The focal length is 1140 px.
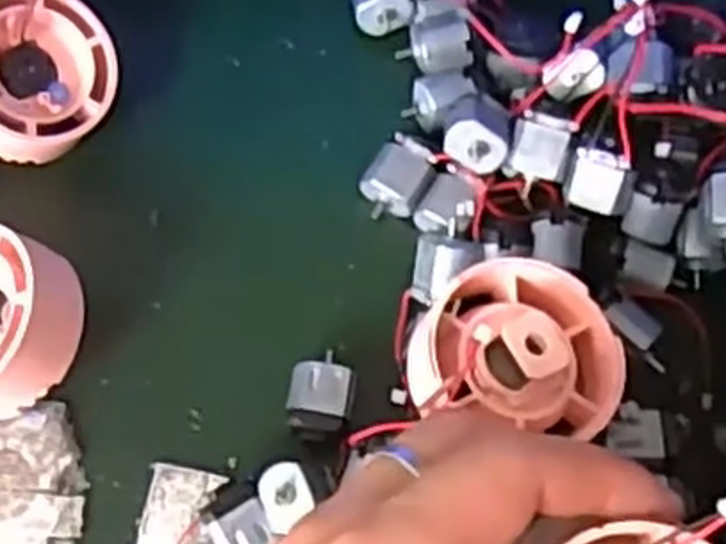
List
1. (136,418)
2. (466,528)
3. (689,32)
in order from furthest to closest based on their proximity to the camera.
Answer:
(689,32) → (136,418) → (466,528)

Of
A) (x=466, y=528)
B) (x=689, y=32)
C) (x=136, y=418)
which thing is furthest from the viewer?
(x=689, y=32)

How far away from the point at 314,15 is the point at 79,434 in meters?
0.165

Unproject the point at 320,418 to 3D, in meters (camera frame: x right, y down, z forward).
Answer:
(-0.013, 0.043, 0.340)

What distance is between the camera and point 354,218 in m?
0.378

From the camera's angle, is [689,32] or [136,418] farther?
[689,32]

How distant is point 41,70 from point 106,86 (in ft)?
0.071

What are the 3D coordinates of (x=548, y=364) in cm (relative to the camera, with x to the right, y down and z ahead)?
(4.9, 2.4, 31.5)

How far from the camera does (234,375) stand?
0.359 metres

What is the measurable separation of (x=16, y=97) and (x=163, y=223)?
64 mm

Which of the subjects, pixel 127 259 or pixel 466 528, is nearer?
pixel 466 528

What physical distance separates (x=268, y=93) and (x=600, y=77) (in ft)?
0.360

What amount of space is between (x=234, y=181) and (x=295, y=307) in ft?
0.160

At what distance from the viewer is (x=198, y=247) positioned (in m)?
0.373

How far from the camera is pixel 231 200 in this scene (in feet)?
1.245

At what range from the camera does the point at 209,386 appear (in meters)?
0.356

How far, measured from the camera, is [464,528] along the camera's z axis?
239 millimetres

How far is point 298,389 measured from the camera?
34.3cm

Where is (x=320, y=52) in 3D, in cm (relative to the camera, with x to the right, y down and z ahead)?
(-1.5, -7.7, 39.6)

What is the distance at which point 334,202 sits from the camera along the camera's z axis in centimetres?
37.9

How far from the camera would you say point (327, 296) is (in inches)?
14.62

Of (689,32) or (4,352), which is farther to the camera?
(689,32)

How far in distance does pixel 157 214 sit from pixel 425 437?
0.142 m
